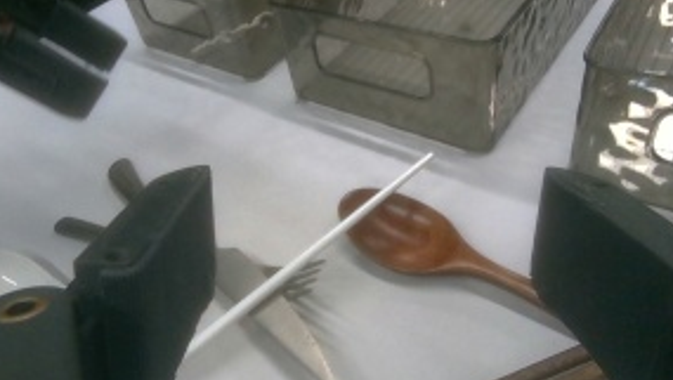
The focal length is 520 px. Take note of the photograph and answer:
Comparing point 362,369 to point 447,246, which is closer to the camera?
point 362,369

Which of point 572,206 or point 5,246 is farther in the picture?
point 5,246

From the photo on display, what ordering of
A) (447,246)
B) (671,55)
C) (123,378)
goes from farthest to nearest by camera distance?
(671,55)
(447,246)
(123,378)

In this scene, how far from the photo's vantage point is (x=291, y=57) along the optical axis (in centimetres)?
34.5

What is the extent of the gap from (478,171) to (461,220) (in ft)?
0.127

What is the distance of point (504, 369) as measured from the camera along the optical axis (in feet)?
0.709

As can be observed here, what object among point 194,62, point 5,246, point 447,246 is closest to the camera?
point 447,246

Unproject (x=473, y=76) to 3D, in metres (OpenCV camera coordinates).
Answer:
(0.072, -0.059, 0.266)

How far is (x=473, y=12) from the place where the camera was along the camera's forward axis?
0.415 meters

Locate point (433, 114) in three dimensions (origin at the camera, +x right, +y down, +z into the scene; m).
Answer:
(0.057, -0.045, 0.301)

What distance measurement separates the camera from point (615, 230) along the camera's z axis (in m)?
0.079

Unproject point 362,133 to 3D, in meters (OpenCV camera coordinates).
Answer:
(0.017, -0.037, 0.335)

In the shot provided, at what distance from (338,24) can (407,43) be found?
0.151ft

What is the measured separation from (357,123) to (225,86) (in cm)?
12.5

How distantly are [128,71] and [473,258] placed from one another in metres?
0.345

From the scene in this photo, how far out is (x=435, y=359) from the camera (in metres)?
0.223

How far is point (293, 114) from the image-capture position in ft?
1.192

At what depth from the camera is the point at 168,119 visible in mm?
384

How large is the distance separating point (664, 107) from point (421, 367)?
151mm

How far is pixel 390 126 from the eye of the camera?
331 millimetres

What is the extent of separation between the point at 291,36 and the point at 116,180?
0.492ft

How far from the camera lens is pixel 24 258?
287mm

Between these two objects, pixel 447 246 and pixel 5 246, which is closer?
pixel 447 246
